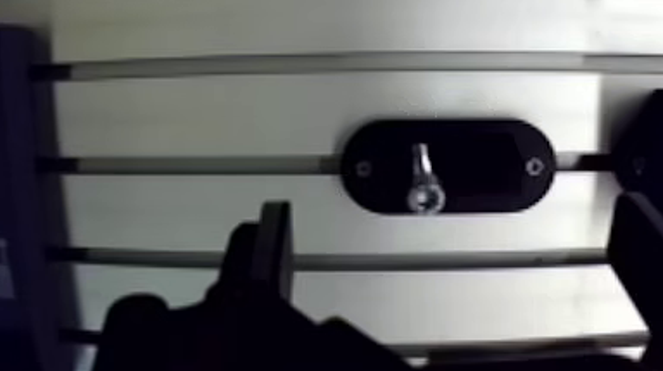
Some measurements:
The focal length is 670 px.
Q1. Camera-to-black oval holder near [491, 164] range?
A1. 30.5cm from the camera.

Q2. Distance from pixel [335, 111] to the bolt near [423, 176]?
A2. Around 6.6cm, point to point.

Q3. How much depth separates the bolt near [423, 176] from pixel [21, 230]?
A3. Estimated 4.2cm.

